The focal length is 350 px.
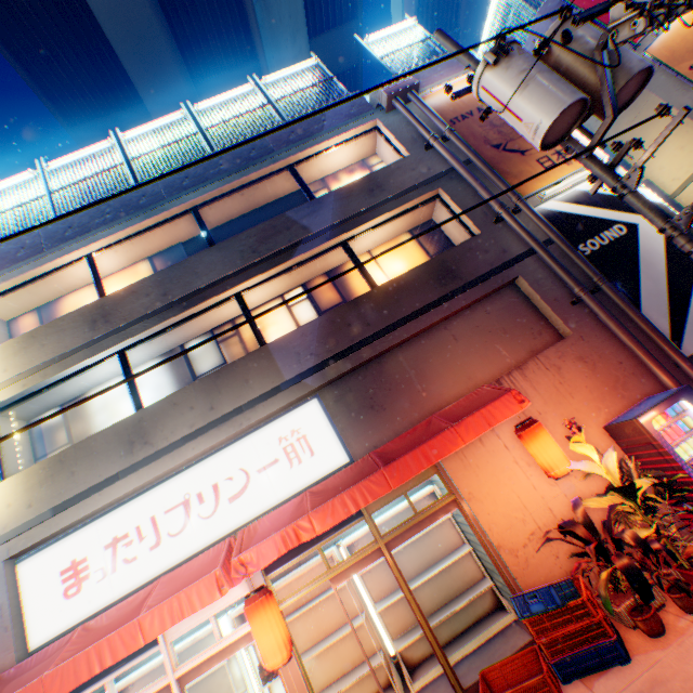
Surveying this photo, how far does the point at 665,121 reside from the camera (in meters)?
9.56

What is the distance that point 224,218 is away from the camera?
9.84 metres

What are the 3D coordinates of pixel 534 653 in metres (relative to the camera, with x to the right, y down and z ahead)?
(2.63, 4.29, 4.84)

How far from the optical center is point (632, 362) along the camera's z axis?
6789mm

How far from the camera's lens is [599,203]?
26.3 feet

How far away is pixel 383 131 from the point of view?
9.70m

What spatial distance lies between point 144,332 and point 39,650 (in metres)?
5.65

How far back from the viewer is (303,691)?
525 cm

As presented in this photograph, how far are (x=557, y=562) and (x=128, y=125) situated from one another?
2576 centimetres

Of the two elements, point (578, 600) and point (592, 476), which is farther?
point (592, 476)

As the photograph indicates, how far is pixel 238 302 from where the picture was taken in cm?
794

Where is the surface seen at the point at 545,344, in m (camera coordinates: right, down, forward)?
(4.19, -0.03, 7.30)

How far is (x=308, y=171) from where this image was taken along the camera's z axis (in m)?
9.98

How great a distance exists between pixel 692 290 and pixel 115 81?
24.8 m

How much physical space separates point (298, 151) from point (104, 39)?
15.0 m

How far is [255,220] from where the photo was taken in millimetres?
9953

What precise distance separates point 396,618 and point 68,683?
5357 mm

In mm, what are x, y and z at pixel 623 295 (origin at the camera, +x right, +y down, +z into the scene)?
(5689, -1058, 7125)

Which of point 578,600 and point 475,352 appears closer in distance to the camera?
point 578,600

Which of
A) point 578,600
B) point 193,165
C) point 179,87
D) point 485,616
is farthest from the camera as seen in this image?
point 179,87

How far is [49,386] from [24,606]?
3989 mm

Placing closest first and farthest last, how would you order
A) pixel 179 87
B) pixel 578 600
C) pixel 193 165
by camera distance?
pixel 193 165 → pixel 578 600 → pixel 179 87

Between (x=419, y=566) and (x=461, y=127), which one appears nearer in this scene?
(x=419, y=566)
